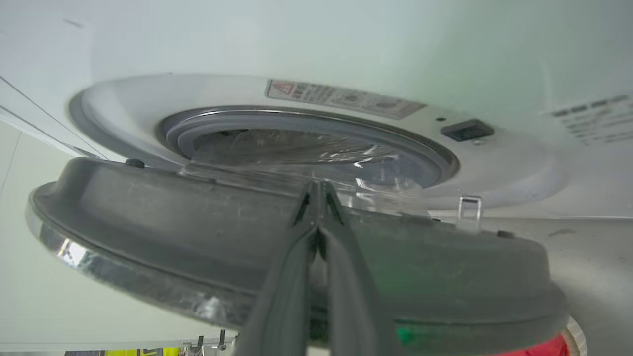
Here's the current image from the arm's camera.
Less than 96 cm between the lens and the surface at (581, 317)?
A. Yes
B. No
A

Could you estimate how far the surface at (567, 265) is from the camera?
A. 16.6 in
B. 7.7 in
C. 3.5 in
A

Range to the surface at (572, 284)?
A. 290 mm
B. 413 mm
B

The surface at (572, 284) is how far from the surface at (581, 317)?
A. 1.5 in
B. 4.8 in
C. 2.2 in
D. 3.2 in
C

